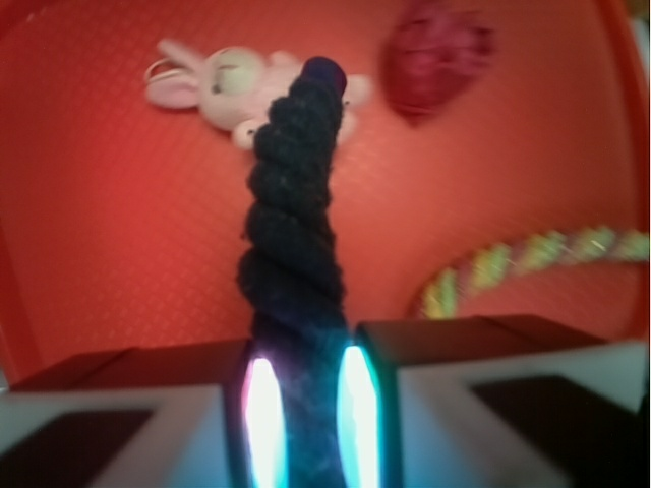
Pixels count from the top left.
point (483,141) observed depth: 0.173 metres
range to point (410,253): 0.182 metres
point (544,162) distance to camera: 0.175 metres
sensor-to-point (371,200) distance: 0.178 metres
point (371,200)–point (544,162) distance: 0.097 metres
